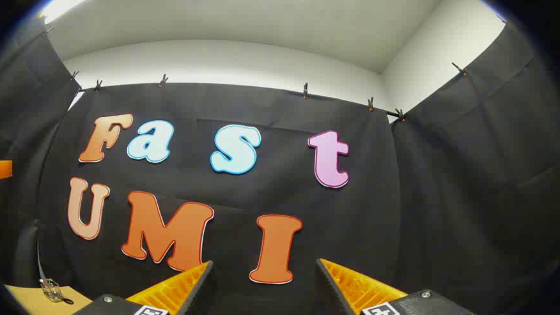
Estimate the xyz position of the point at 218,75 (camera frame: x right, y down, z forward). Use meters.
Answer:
(-0.618, -0.984, 1.908)

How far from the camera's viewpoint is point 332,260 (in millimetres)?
690

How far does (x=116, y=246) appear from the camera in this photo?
55.7 cm

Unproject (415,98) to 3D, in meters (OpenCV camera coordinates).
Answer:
(1.441, -0.731, 1.743)

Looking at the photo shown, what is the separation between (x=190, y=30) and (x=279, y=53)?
3.970 feet

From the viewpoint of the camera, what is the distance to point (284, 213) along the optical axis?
751 mm

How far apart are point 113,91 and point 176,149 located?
804 millimetres

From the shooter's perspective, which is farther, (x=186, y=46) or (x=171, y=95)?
(x=186, y=46)

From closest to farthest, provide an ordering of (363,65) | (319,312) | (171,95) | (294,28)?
(319,312)
(171,95)
(294,28)
(363,65)

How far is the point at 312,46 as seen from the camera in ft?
7.394

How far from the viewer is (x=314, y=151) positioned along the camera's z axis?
0.902m

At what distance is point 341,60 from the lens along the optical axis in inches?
95.54

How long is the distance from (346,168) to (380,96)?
6.525 feet

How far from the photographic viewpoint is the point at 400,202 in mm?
863

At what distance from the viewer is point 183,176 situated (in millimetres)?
757

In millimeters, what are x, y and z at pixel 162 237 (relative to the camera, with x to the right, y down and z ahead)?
(-440, 335, 622)

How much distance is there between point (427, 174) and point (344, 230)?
1.669 ft

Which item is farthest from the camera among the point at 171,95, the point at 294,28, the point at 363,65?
the point at 363,65

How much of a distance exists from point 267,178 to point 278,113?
39.3 centimetres

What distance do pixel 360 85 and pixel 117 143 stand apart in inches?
101.16

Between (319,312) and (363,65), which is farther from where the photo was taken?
(363,65)

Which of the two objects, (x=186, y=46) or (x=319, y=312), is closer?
(x=319, y=312)

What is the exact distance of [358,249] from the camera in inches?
28.33
